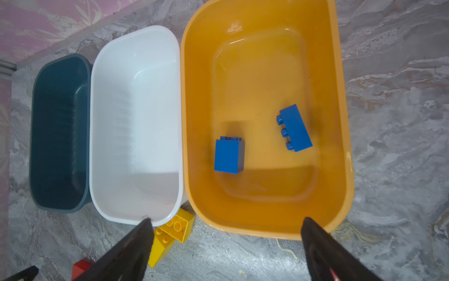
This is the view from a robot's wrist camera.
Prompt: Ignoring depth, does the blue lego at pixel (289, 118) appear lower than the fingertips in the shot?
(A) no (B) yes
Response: A

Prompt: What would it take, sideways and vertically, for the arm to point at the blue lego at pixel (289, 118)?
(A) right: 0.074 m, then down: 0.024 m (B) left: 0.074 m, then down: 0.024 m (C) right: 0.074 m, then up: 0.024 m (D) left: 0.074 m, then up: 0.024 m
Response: C

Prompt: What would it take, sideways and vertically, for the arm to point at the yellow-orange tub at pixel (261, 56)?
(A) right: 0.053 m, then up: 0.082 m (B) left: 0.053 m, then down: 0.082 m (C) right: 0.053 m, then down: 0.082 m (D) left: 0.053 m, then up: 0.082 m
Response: A

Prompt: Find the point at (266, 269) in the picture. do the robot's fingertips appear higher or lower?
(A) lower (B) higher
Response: B

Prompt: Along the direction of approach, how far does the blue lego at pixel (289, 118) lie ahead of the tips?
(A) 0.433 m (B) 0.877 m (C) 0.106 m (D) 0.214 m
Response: C

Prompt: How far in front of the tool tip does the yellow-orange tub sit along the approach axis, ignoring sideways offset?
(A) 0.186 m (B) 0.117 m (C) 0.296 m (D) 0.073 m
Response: A

